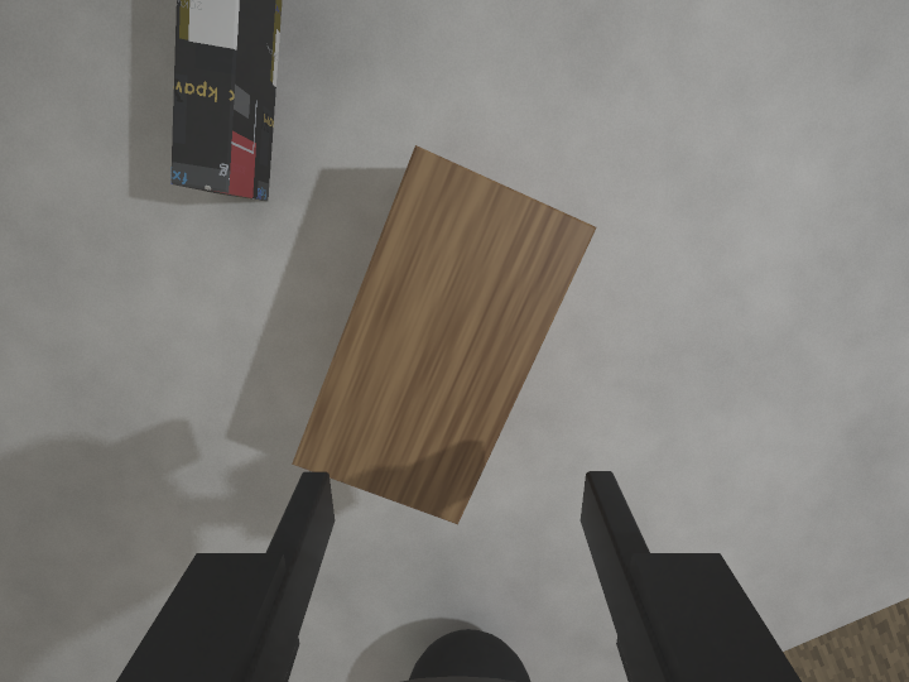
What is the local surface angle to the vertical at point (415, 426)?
roughly 90°
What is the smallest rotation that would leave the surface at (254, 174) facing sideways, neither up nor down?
roughly 0°
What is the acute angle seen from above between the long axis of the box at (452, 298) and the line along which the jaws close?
roughly 67°
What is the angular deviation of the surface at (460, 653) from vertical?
roughly 2°
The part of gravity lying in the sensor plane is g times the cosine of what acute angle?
roughly 78°
